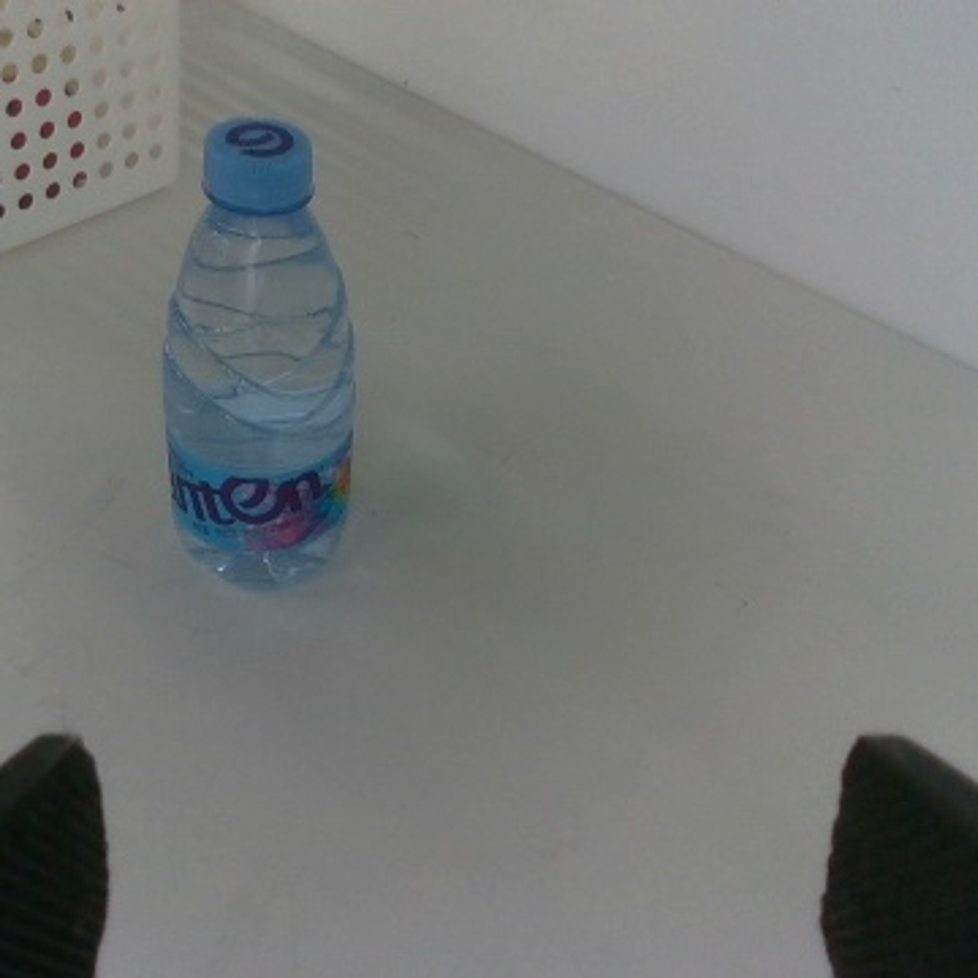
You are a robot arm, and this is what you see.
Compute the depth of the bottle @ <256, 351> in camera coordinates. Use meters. 0.374
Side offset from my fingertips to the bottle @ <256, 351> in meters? left by 0.055
